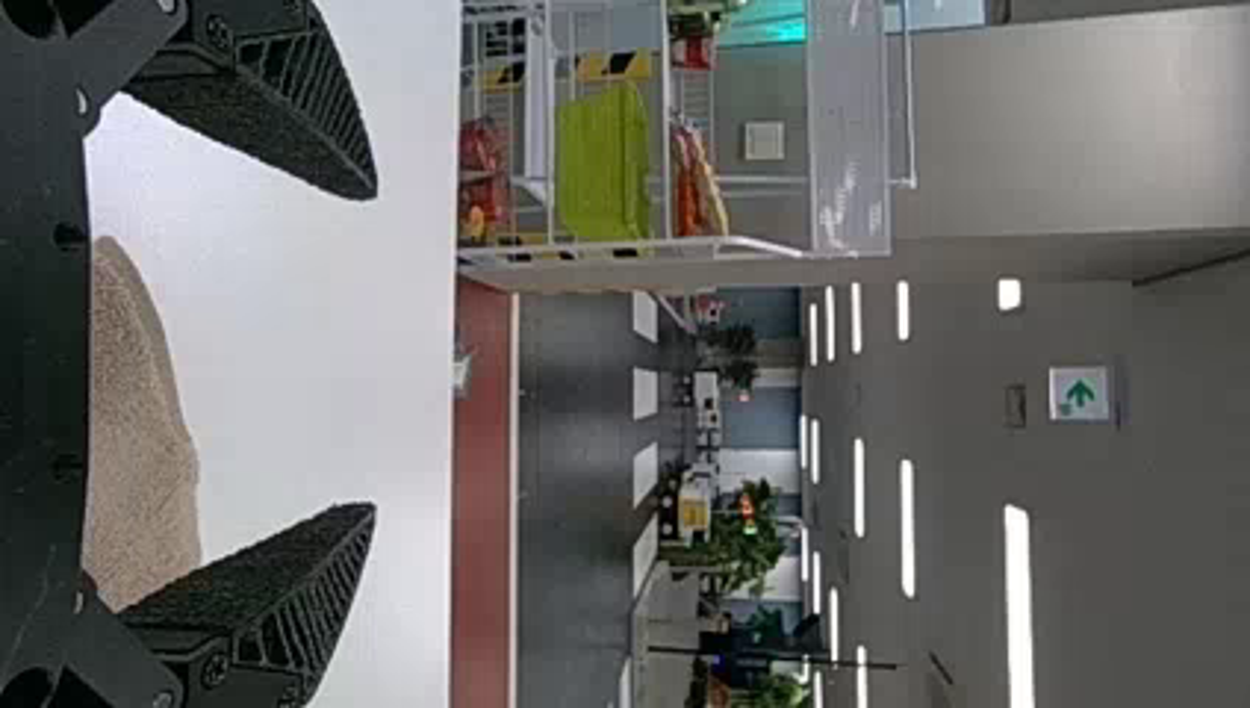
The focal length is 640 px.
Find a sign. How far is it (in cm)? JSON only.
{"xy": [1077, 382], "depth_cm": 273.2}
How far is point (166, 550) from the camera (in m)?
0.259
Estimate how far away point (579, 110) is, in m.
1.512
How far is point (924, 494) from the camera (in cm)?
567.8
